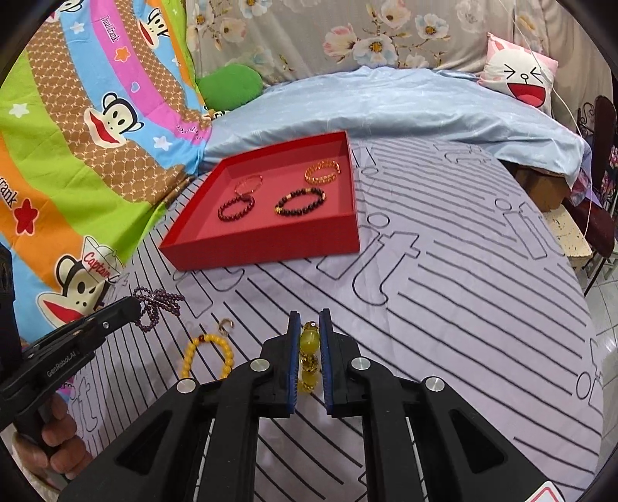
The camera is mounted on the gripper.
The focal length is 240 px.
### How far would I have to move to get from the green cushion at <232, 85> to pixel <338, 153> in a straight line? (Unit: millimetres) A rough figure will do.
My estimate is 936 millimeters.

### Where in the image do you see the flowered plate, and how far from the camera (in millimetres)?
The camera can't see the flowered plate from here.

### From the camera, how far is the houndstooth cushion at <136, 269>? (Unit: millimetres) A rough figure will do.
I don't see any houndstooth cushion in this image.

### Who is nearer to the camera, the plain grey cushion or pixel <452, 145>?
I don't see any plain grey cushion in this image.

